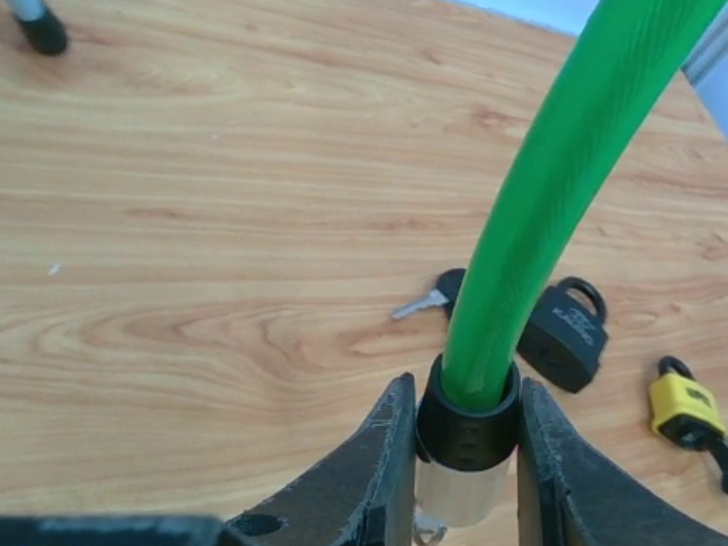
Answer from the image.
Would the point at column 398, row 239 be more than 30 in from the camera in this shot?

No

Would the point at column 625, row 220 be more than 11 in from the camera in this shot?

Yes

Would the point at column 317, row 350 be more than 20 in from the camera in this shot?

No

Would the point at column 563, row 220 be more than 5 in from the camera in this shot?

No

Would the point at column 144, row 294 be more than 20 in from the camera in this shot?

No

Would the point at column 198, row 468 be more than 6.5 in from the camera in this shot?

Yes

